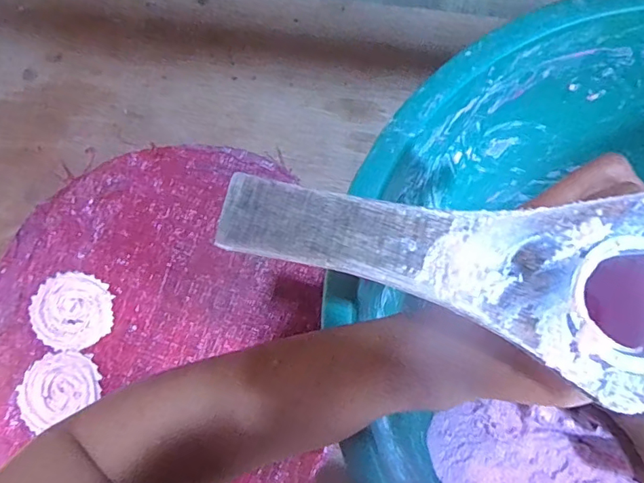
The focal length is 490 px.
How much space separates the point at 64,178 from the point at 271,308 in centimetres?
26.1

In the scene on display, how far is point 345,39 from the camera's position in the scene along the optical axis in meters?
0.555

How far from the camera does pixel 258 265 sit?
49.4 cm

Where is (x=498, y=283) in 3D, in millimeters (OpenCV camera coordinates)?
(61, 15, 168)

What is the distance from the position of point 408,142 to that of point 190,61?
1.087 ft

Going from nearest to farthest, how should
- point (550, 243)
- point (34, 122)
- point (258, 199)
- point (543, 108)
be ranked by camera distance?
point (550, 243)
point (258, 199)
point (543, 108)
point (34, 122)

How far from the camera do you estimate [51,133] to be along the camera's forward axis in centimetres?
54.4

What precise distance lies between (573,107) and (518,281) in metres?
0.342

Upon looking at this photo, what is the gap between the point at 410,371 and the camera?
238 mm

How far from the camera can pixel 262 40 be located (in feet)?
1.825

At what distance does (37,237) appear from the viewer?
506 millimetres

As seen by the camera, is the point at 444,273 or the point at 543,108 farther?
the point at 543,108

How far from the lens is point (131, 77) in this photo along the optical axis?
0.559 metres

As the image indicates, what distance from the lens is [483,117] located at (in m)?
0.416

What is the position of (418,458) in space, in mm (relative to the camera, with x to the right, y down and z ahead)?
(76, 170, 380)

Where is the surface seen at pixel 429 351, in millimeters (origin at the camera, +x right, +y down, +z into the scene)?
(53, 53, 237)

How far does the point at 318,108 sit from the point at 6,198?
13.54 inches

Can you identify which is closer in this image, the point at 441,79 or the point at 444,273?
the point at 444,273

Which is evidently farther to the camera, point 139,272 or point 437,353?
point 139,272

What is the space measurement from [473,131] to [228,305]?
28.4 cm

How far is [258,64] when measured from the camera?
548 mm

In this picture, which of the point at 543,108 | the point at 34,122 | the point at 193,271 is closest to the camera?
the point at 543,108

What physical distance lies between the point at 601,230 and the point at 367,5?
48.2cm
